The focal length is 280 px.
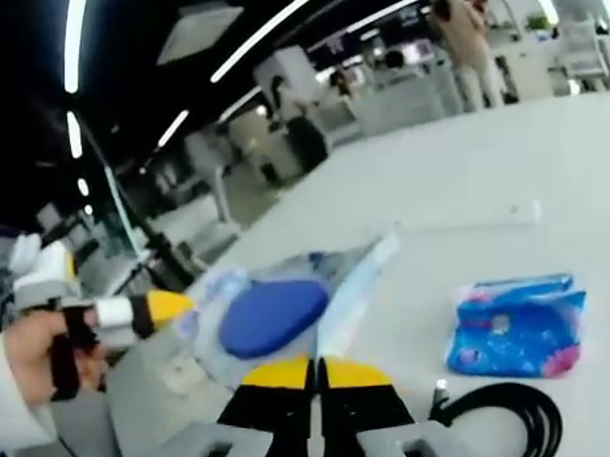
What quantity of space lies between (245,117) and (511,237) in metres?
4.572

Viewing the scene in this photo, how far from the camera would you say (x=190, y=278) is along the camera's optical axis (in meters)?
0.850

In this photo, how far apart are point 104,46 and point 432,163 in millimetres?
3409

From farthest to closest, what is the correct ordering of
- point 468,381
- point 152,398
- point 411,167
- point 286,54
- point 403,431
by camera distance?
point 286,54 > point 411,167 > point 152,398 > point 468,381 > point 403,431

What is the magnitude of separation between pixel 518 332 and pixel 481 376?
0.051 m

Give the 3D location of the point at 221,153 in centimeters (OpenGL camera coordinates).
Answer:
(-144.6, 130.9, -460.9)

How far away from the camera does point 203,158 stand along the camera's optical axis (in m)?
4.580

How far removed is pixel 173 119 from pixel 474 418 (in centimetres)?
514.2

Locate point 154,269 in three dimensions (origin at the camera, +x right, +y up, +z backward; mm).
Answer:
(-983, -265, -1630)

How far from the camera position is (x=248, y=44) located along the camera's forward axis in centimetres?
354.9

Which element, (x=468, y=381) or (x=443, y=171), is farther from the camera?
(x=443, y=171)

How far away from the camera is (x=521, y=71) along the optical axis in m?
1.780

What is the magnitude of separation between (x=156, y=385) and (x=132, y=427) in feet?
0.328

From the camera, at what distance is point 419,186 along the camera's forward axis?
52.2 centimetres

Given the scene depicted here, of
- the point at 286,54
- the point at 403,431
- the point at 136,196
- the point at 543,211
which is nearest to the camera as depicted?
the point at 403,431

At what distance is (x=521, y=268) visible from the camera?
0.242 m

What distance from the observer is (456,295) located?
0.271 meters

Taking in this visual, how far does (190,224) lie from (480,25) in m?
2.988

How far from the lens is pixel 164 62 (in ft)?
8.985

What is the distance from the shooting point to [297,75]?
3398 mm

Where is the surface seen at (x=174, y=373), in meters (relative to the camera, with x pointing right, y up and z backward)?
(-0.182, -0.200, -0.320)

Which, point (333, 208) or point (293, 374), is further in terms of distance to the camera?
point (333, 208)

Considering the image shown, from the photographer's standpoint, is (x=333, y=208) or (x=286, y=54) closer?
(x=333, y=208)
